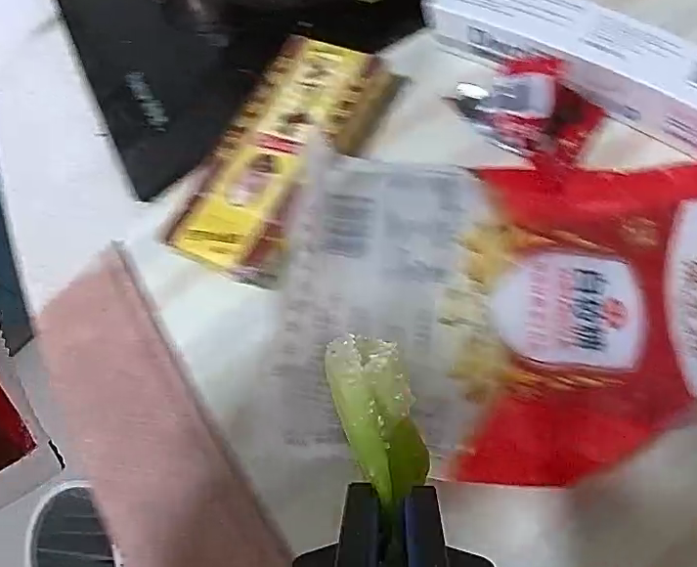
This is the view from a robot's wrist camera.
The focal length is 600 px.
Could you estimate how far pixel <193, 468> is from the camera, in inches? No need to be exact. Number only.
10
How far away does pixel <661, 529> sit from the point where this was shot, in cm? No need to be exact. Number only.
20
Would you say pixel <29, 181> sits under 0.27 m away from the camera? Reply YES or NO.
NO.
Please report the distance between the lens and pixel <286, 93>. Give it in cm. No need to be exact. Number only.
31
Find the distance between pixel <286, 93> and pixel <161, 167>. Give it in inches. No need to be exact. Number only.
4
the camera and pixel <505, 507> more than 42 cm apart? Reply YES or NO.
NO.
